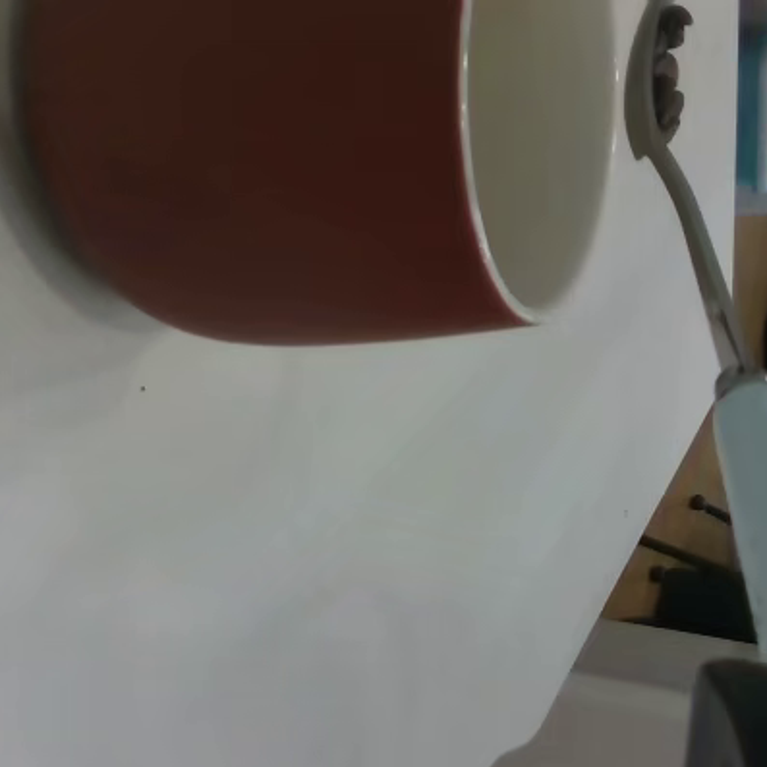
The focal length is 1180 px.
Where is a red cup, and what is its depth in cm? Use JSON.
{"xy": [281, 172], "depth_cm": 19.1}
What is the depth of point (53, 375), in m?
0.237
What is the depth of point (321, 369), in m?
0.332
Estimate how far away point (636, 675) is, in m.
1.744
